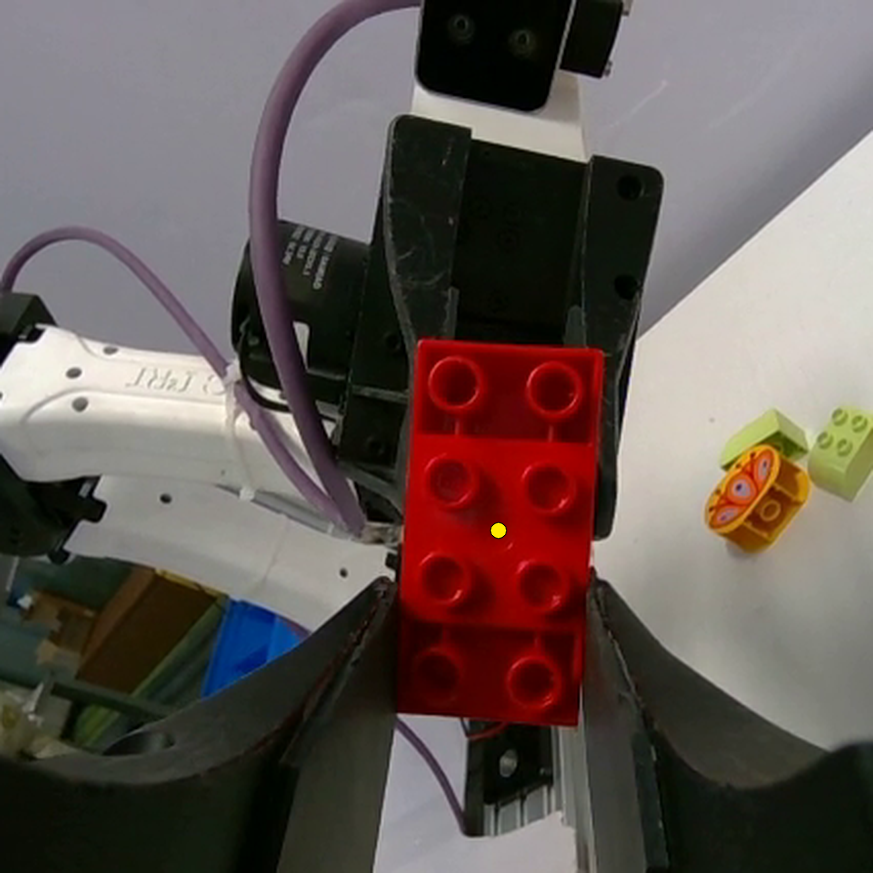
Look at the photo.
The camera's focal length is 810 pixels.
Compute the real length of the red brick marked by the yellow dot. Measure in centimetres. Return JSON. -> {"result_cm": 6.1}
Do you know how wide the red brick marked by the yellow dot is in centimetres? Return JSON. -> {"result_cm": 3.1}
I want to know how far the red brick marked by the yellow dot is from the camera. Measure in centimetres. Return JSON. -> {"result_cm": 13.0}
